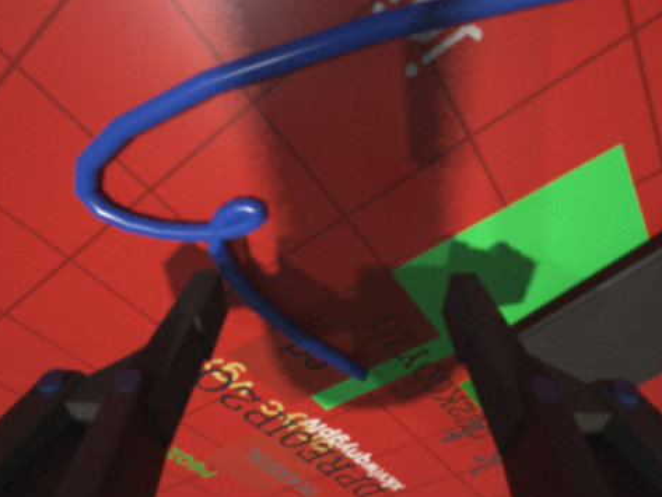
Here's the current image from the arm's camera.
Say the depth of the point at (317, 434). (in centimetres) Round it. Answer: 20 centimetres
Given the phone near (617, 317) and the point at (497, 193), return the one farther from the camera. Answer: the phone near (617, 317)
